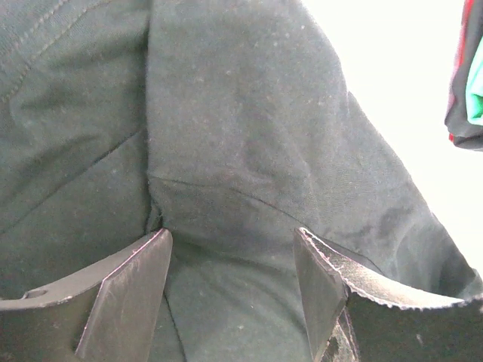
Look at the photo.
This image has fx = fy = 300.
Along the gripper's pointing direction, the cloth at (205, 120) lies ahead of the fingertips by 37 mm.
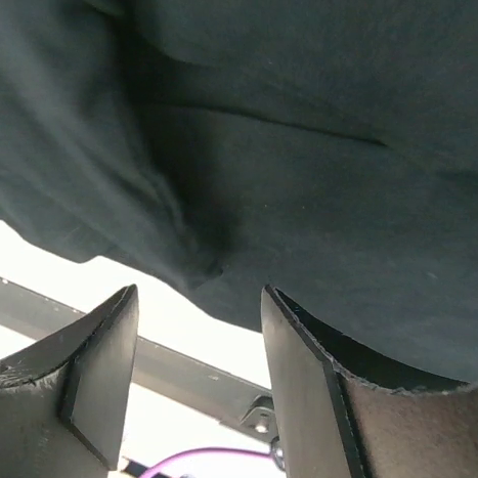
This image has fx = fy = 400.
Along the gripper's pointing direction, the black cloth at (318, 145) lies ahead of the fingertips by 30 mm.
